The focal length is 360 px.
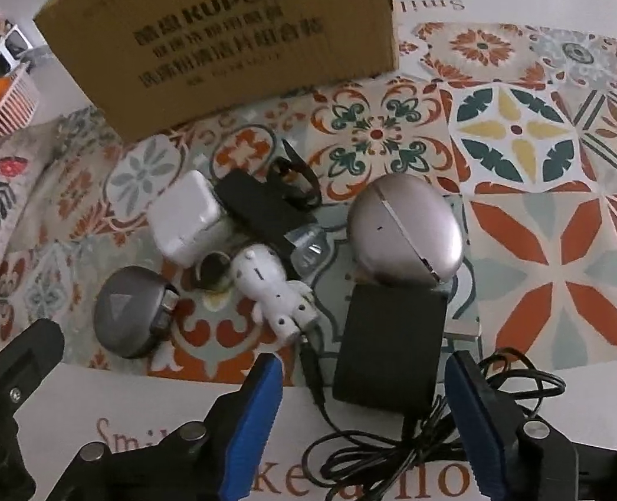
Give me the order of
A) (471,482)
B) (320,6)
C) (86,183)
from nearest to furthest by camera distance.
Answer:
(471,482), (320,6), (86,183)

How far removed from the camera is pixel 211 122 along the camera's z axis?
0.269 metres

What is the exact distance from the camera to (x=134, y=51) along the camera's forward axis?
20.2 centimetres

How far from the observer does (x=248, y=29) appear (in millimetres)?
200

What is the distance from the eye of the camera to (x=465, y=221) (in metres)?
0.180

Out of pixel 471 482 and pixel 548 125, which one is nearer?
pixel 471 482

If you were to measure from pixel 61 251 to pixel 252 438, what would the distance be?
276 mm

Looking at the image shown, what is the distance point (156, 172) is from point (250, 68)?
106 mm

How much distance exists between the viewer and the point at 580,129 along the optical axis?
0.184m

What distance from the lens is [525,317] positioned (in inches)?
5.93

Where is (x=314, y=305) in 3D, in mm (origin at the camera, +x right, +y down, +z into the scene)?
(3, 28, 181)

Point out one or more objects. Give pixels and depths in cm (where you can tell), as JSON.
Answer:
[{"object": "loose cable", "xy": [405, 445]}, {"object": "black power adapter", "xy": [387, 345], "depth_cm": 13.8}]

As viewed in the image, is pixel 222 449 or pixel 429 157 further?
pixel 429 157

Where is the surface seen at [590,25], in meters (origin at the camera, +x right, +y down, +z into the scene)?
(0.268, -0.237, 0.229)

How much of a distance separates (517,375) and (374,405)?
0.216 feet

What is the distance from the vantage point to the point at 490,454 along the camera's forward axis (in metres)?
0.065

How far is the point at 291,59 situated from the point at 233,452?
23.3 centimetres

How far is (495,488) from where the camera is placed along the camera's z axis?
0.058m
